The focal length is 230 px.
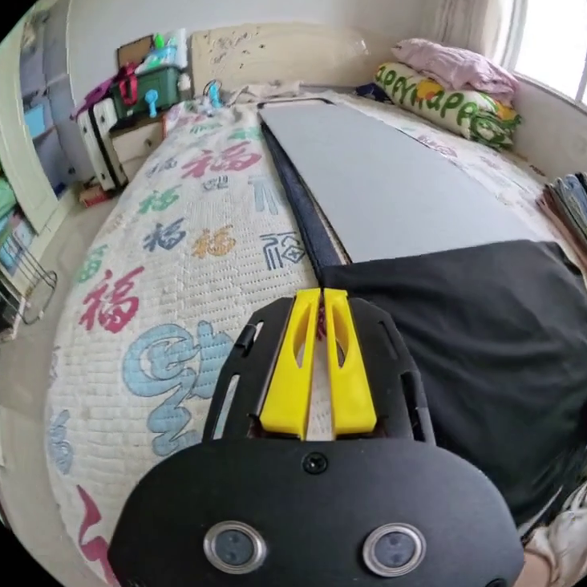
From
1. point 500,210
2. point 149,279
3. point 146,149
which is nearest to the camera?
point 149,279

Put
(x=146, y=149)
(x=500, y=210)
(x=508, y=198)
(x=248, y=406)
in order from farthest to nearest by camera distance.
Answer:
(x=146, y=149) > (x=508, y=198) > (x=500, y=210) > (x=248, y=406)

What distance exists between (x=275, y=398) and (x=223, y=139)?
828mm

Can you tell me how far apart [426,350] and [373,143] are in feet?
2.01

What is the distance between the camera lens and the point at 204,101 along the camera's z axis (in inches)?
39.71

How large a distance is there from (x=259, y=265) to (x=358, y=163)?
36.1 cm

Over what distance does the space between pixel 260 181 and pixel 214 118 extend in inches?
34.81

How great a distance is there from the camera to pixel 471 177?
0.45 metres

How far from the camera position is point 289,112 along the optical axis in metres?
0.80

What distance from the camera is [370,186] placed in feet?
1.28

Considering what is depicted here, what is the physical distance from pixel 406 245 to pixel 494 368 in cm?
20.3

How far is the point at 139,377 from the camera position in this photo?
21.9cm

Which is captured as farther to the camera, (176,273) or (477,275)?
(176,273)

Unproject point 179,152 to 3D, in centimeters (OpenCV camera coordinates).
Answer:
(-39.5, -46.0, 61.8)

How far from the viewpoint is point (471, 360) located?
0.605ft

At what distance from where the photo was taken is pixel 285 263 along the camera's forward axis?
30.1 centimetres

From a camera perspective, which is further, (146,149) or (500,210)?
(146,149)

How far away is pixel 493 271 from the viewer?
231 mm

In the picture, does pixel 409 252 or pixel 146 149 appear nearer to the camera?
pixel 409 252

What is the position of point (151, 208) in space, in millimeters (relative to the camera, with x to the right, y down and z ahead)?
(-311, -178, 420)

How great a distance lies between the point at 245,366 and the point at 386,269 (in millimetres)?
221

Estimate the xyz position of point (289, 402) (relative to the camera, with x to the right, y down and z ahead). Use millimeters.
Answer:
(-2, 35, 68)

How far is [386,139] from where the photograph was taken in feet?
1.88
